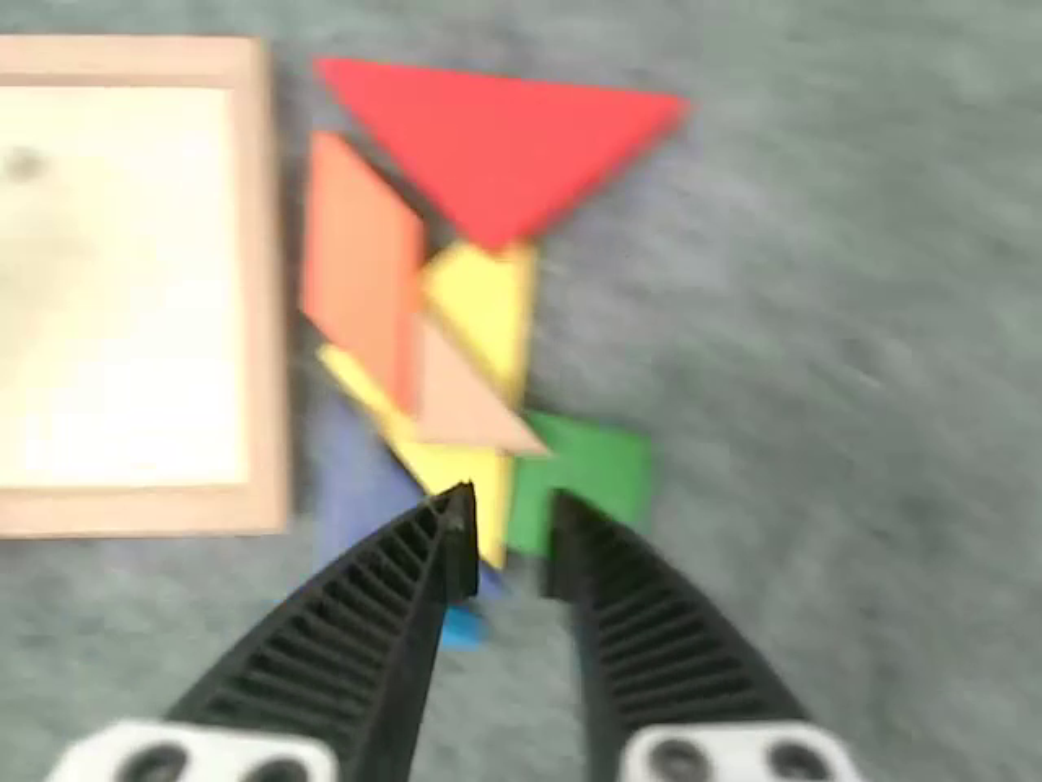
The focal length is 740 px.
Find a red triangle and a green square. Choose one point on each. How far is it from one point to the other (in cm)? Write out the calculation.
Red triangle: at (505, 150), depth ≈ 18.4 cm
Green square: at (598, 463), depth ≈ 19.1 cm
Offset across the image ≈ 8.2 cm
Depth offset = 19.1 - 18.4 = 0.7 cm
Distance = √(offset across the image² + depth offset²) = √(8.2² + 0.7²) = 8.2 cm
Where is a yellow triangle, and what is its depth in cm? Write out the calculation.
Location: (479, 292)
Opposite edges: (440, 319), (529, 327)
Apparent size = √((529 - 440)² + (327 - 319)²) = 89 px
Real size ≈ 2.3 cm
Depth = focal length × real size / apparent size = 740 × 2.3 / 89 = 19.1 cm
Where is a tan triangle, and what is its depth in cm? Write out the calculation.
Location: (461, 411)
Opposite edges: (421, 439), (487, 381)
Apparent size = √((487 - 421)² + (439 - 381)²) = 88 px
Real size ≈ 2.3 cm
Depth = focal length × real size / apparent size = 740 × 2.3 / 88 = 19.3 cm
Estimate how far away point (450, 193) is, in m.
0.184
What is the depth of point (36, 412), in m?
0.189
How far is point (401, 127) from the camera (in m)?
0.185
